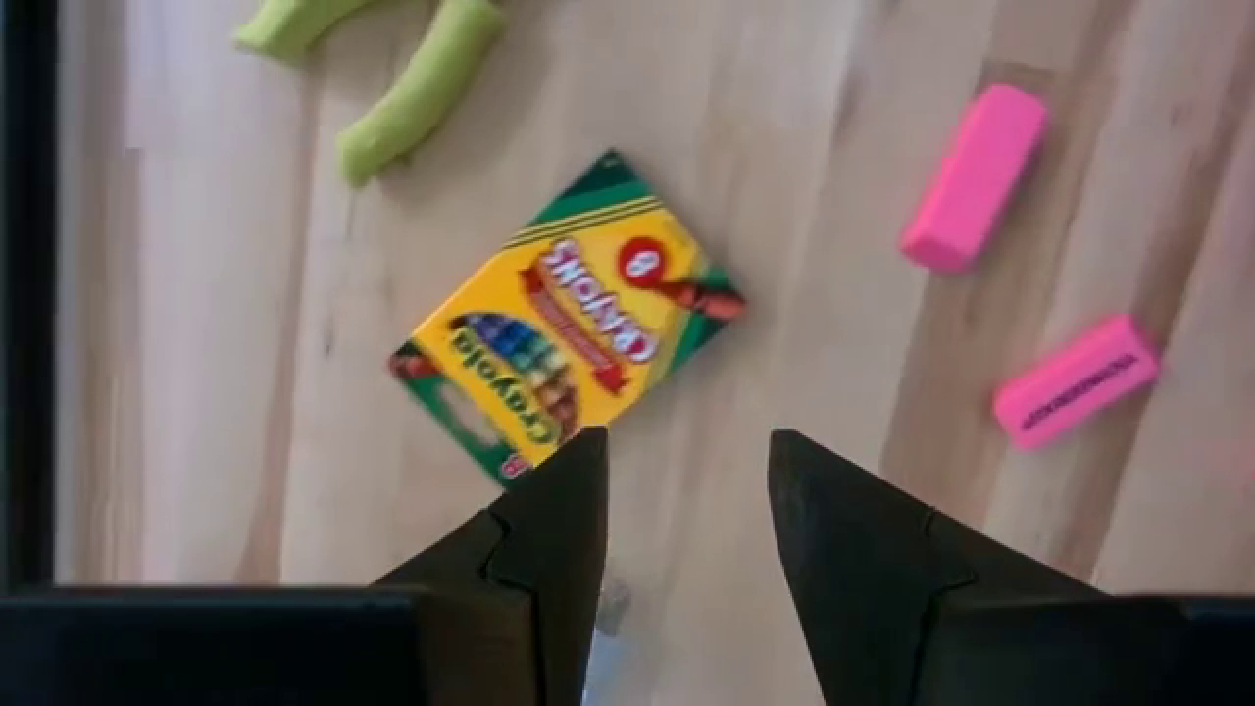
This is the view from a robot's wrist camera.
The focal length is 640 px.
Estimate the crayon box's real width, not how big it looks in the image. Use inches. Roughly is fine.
approx. 3 in

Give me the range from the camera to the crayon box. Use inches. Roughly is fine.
approx. 9 in

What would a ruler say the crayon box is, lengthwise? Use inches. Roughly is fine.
approx. 4 in

